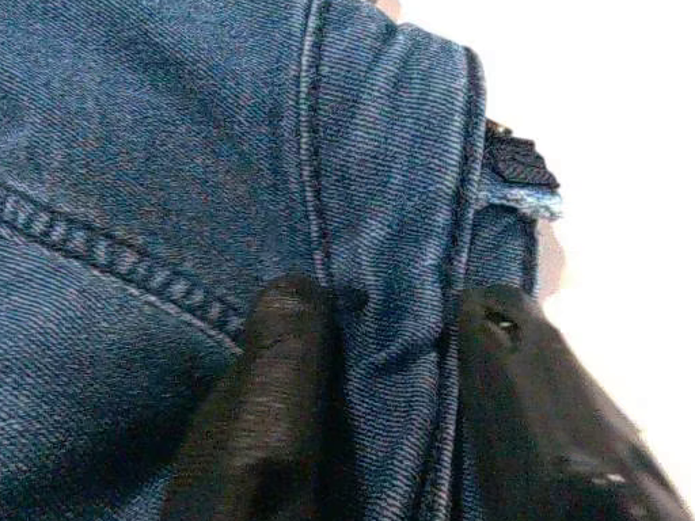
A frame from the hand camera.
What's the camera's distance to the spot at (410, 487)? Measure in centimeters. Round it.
8 cm
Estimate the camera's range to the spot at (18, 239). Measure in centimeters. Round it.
9 cm
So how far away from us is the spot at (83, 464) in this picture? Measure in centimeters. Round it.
7 cm
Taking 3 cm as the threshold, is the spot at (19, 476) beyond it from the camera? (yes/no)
yes
